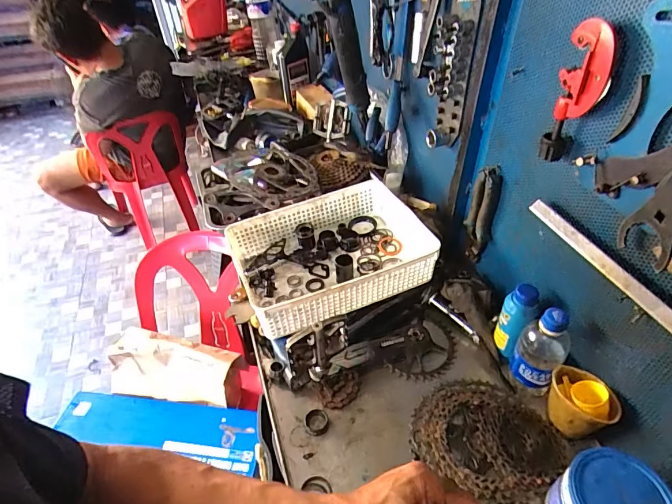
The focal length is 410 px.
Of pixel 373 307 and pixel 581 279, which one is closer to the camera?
pixel 581 279

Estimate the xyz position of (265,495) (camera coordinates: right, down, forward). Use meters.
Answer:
(-0.060, 0.209, 0.350)

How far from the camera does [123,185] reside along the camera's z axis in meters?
1.876

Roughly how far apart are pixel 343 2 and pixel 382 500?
21.71 inches

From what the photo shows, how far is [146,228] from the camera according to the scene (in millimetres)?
2147

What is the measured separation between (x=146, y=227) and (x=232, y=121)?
1.171 m

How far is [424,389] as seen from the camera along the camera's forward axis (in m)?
0.636

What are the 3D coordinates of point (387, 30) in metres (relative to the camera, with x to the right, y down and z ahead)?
(0.106, -0.458, 0.843)

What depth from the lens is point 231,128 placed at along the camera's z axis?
1.226 metres

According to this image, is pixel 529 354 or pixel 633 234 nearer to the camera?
pixel 633 234

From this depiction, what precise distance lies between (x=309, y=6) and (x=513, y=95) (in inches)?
37.49

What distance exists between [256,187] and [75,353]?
1.373 m

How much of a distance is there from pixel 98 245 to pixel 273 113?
1436 mm

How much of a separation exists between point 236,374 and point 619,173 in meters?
0.960

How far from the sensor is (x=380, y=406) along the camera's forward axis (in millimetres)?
620

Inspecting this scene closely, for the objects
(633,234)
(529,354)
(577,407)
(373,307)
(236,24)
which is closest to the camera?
(633,234)

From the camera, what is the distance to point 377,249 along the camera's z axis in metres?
0.798

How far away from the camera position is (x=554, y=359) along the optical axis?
54.5cm

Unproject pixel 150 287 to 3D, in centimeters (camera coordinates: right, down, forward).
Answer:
(-51.2, 9.8, 113.0)

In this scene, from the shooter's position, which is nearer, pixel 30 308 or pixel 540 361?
pixel 540 361

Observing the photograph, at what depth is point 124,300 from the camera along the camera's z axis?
185.8 centimetres

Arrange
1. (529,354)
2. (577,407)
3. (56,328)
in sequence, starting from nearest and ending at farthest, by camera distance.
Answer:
(577,407)
(529,354)
(56,328)

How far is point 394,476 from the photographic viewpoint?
348 mm
